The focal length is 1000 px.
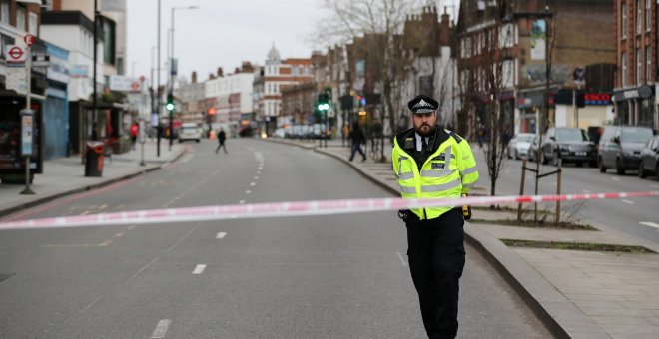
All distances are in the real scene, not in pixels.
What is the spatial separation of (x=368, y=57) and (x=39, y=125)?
3498 centimetres

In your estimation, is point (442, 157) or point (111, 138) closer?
point (442, 157)

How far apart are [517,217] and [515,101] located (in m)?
64.2

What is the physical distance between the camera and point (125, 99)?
68.9 meters

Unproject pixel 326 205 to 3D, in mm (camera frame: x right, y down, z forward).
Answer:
(-29, 304, 8352)

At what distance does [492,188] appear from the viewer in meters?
17.5

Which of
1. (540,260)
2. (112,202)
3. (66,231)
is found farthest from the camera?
(112,202)

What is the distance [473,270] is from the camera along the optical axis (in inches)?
452

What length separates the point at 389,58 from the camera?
51.0 meters

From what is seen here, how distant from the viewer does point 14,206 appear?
1959 centimetres

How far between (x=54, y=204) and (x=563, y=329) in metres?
16.3

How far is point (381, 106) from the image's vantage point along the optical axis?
4525 centimetres

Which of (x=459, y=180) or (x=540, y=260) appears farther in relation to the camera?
(x=540, y=260)

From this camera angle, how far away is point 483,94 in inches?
795

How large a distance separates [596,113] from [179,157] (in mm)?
32943

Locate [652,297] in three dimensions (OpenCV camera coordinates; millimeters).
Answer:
(2921, 1160, 9055)

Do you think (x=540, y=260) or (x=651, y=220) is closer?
(x=540, y=260)

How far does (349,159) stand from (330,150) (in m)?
19.6

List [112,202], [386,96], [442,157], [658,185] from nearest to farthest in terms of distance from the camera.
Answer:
[442,157] < [112,202] < [658,185] < [386,96]

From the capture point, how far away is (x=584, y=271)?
10.6 metres

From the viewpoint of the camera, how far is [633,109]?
56875mm

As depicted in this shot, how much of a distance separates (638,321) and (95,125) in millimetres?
33239

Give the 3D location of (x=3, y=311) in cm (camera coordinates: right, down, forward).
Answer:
(-288, 126, 885)
